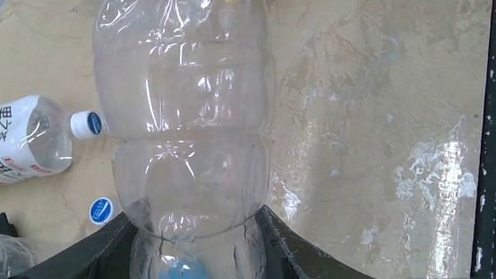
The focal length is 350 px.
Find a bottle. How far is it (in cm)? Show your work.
Pixel: (14, 141)
Edges: (5, 103), (20, 179)
Size in pixels = sqrt((20 - 5)**2 + (179 - 103)**2) = 77 px
Real size ~ 8.5 cm
Distance from the camera = focal length * real size / size in pixels = 350 * 8.5 / 77 = 38.6 cm
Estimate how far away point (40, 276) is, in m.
0.075
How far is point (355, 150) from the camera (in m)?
0.312
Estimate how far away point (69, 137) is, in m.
0.408
